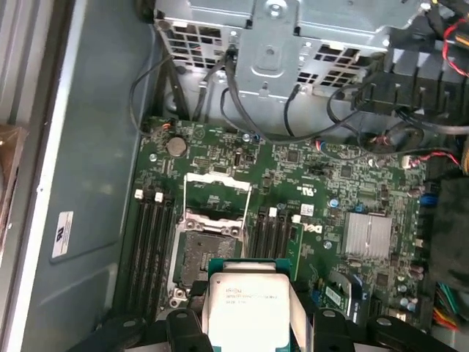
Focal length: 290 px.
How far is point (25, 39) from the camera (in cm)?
34.3
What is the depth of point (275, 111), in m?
0.324
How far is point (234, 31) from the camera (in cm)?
23.9
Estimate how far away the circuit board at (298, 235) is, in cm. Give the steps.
Actual span ≈ 30.2 cm
Edges: (127, 215), (415, 250)
Span in the image = sqrt((415 - 127)^2 + (250 - 215)^2) = 290 px
Distance from the camera = focal length * actual span / span in the image = 290 * 30.2 / 290 = 30.2 cm
